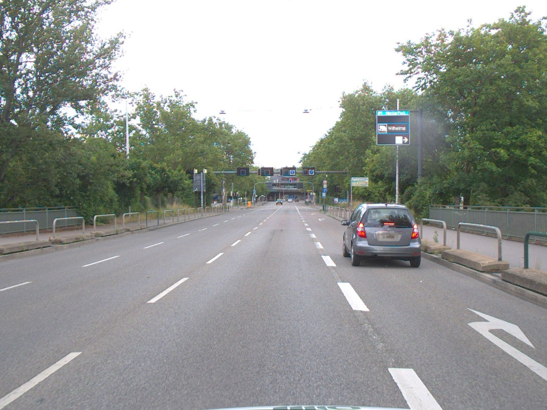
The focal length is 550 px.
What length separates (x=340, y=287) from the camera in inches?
407

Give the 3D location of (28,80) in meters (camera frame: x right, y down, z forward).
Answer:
(-14.08, -6.82, 32.13)

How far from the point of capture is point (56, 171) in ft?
98.2

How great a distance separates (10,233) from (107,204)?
1268 cm

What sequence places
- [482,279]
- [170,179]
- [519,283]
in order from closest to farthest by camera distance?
[519,283]
[482,279]
[170,179]

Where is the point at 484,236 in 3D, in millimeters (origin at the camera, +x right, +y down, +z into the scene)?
(8683, 1258, 22490)

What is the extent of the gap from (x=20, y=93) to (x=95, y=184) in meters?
7.91

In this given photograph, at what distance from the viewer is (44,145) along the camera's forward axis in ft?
96.7

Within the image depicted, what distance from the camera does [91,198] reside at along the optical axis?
35.7 metres

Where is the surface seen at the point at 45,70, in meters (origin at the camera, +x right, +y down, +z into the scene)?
(-11.84, -6.66, 29.00)

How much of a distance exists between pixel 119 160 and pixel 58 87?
5.31 metres

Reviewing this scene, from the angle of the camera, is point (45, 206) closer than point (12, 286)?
No

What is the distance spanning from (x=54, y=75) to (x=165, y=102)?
4057 cm

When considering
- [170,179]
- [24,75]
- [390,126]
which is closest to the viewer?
[24,75]

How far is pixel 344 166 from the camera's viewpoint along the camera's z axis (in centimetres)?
7619

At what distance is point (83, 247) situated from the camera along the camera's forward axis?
21608mm

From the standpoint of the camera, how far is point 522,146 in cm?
3422

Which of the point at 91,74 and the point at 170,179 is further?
the point at 170,179

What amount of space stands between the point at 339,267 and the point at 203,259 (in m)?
3.94

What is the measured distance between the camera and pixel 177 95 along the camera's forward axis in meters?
69.1

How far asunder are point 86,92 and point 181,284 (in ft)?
72.3

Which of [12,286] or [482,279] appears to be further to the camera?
[482,279]

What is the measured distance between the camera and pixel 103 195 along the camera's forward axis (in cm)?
3744
